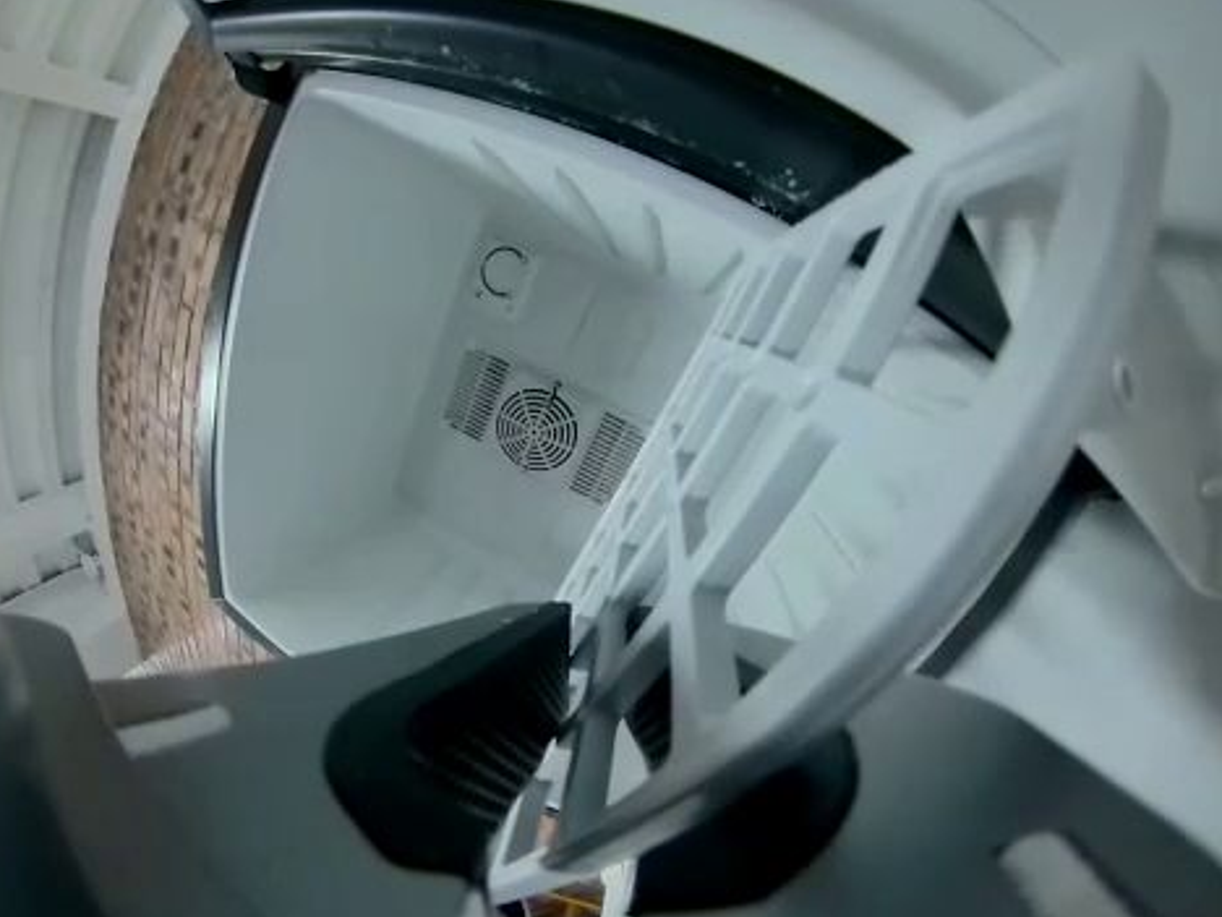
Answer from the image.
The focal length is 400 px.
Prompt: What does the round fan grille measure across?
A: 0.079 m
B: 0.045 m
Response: A

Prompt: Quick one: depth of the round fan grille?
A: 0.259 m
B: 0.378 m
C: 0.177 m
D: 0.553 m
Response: B

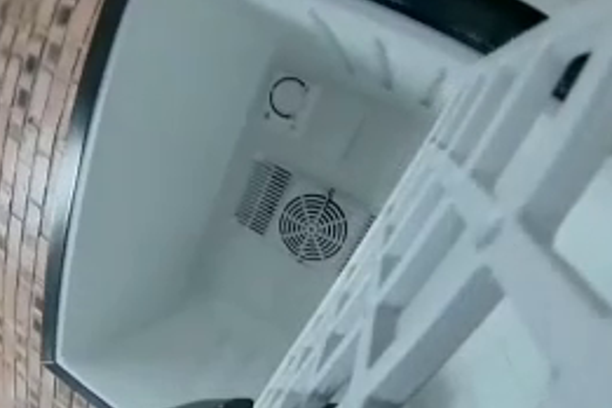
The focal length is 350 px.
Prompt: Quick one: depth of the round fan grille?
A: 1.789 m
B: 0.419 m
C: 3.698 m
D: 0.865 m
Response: B

